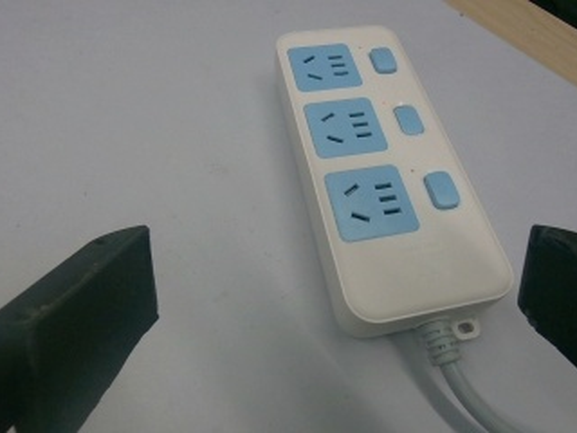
The power strip at (372, 181) is at a depth of 17.0 cm.
Behind point (572, 316), at a greater camera distance, sits point (345, 248), by 7.7 cm.
The distance between the lens and point (159, 359) is 15.9 cm.
Point (155, 215) lies at roughly 19.1 cm from the camera.
From the viewpoint of this photo, point (339, 24) is 27.1 cm away.
